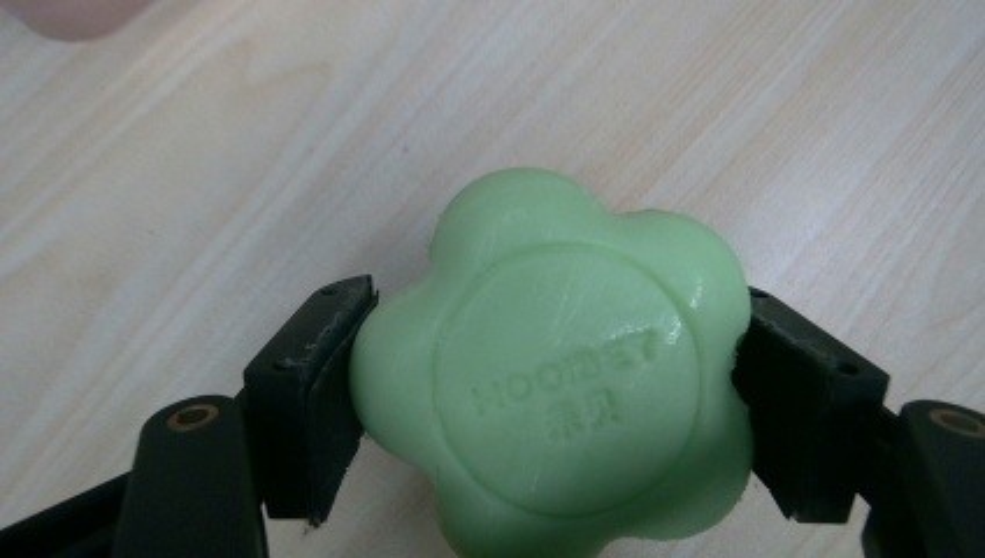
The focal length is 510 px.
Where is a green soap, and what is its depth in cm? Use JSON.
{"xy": [542, 366], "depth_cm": 7.3}
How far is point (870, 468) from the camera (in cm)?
6.9
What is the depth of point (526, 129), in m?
0.137
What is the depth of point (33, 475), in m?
0.128
